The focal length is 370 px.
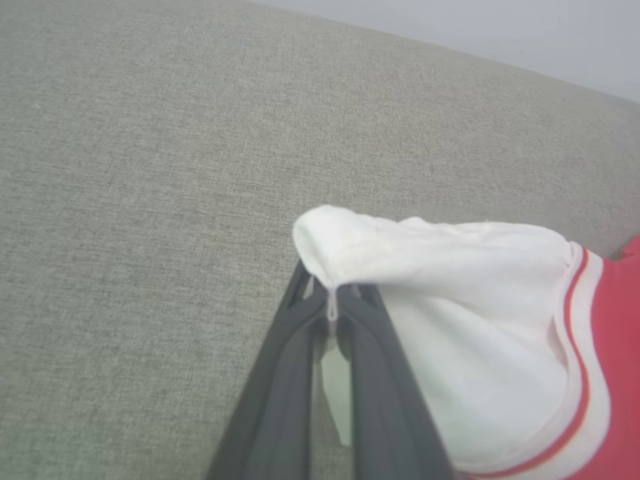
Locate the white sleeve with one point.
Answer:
(468, 327)

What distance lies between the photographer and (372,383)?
6.6 cm

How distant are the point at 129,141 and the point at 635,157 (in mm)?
409

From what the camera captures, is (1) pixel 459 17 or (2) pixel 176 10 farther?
(1) pixel 459 17

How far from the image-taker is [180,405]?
147 mm

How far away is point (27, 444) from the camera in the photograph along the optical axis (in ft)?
0.44

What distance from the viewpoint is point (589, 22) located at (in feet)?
1.67

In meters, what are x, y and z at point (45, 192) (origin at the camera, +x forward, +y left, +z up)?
(0.186, 0.135, 0.023)

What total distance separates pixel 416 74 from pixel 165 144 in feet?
0.75

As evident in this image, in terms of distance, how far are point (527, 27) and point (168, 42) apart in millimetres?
527

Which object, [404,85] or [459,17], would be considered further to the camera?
[459,17]

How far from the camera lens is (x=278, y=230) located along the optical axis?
19.6cm

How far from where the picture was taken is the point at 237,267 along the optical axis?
18.0 centimetres

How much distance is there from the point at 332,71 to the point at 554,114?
0.708 feet

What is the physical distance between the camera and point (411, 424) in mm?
59

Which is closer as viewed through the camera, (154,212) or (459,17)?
(154,212)

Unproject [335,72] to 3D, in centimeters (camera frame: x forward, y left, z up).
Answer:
(30.0, -1.3, 13.9)

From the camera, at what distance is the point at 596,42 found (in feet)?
1.74
